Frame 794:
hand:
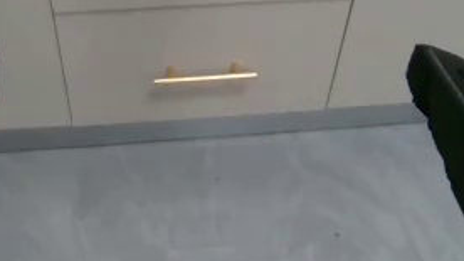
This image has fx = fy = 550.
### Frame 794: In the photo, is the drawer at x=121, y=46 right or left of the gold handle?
Left

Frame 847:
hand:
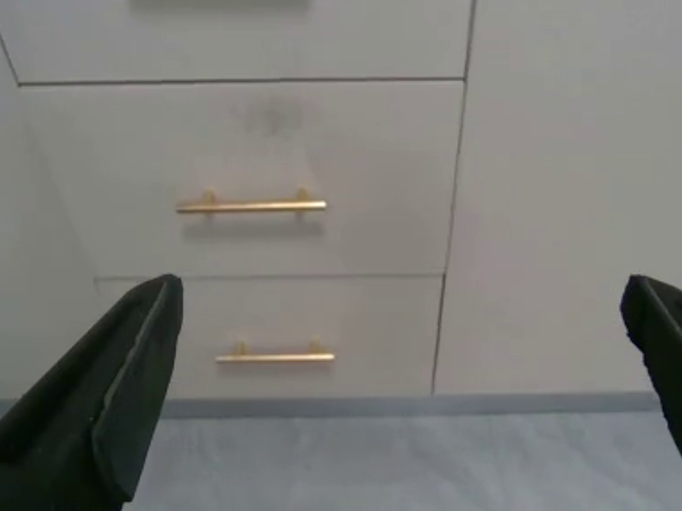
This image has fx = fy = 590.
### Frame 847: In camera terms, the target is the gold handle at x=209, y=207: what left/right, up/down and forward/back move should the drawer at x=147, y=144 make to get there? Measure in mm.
Right by 49 mm, down by 53 mm, forward by 29 mm

